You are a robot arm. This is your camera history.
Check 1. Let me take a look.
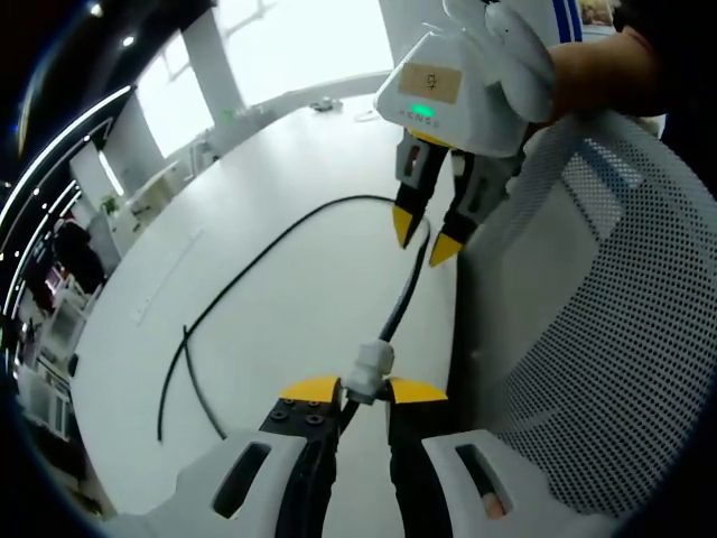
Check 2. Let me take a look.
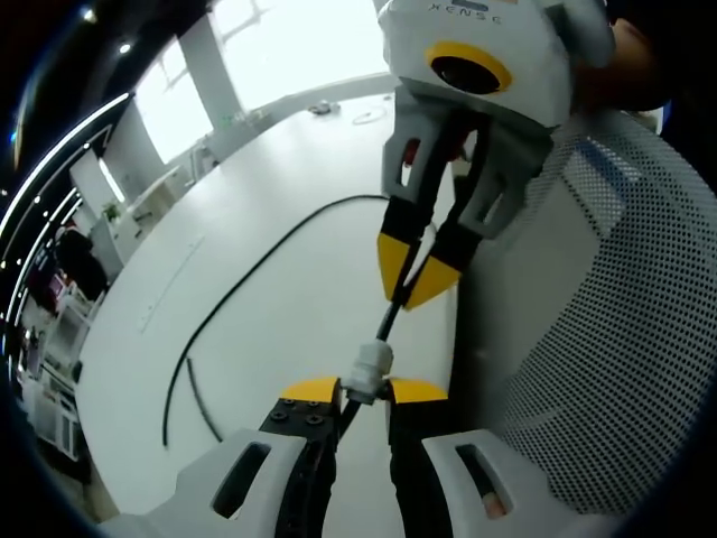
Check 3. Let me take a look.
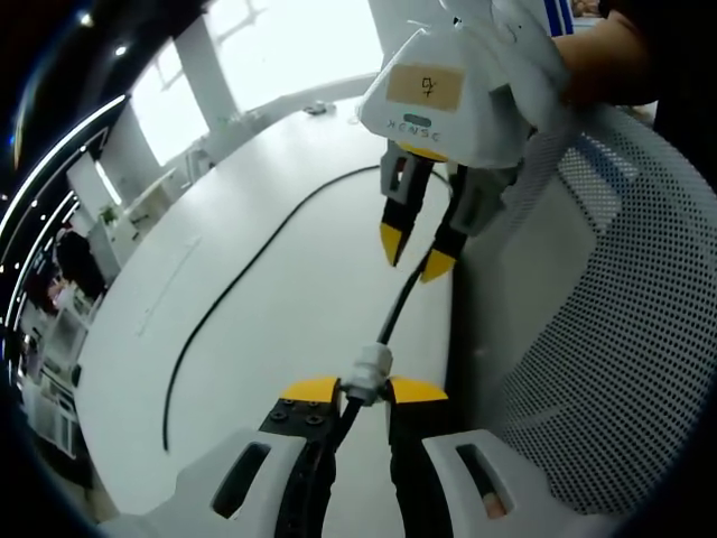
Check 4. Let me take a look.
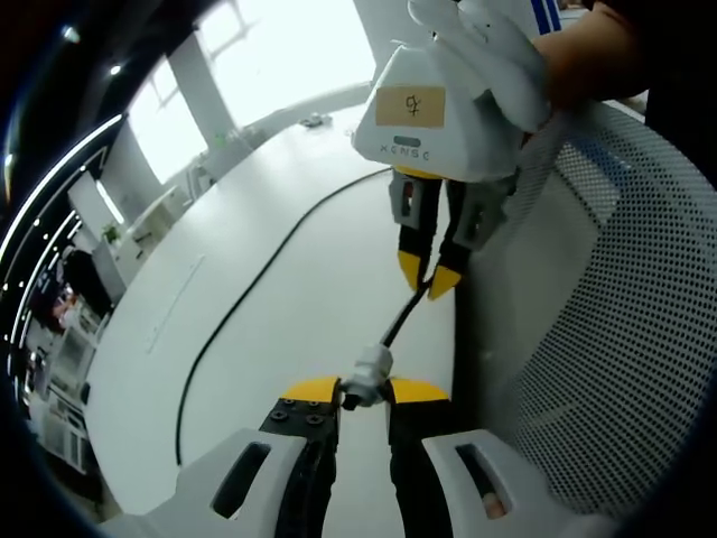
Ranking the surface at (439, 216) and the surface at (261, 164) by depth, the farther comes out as the surface at (261, 164).
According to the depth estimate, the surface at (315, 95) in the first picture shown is 188.9 cm from the camera.
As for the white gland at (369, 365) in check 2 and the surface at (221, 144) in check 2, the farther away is the surface at (221, 144) in check 2.
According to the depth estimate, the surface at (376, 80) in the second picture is 165.9 cm from the camera.
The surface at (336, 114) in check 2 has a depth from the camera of 109.4 cm.
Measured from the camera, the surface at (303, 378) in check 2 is 22.9 cm away.
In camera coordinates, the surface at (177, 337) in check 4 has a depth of 34.5 cm.
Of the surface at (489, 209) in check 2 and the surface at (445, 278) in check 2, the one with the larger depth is the surface at (445, 278) in check 2.
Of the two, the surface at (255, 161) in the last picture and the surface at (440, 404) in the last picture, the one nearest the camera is the surface at (440, 404) in the last picture.
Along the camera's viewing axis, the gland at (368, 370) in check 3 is 10.6 cm out.
